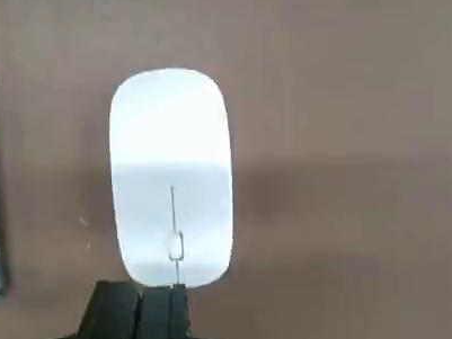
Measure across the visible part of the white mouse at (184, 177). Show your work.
Real size ~ 5.9 cm
Edge pixels: (111, 181), (232, 175)
Size in pixels = sqrt((232 - 111)**2 + (181 - 175)**2) = 121 px
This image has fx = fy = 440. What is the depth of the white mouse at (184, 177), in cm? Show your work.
Distance from the camera = focal length * real size / size in pixels = 440 * 5.9 / 121 = 21.5 cm
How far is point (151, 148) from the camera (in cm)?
21.2
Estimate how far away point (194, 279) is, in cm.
22.4
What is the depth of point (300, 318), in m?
0.24
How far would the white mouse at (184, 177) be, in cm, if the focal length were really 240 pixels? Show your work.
Distance from the camera = focal length * real size / size in pixels = 240 * 5.9 / 121 = 11.7 cm
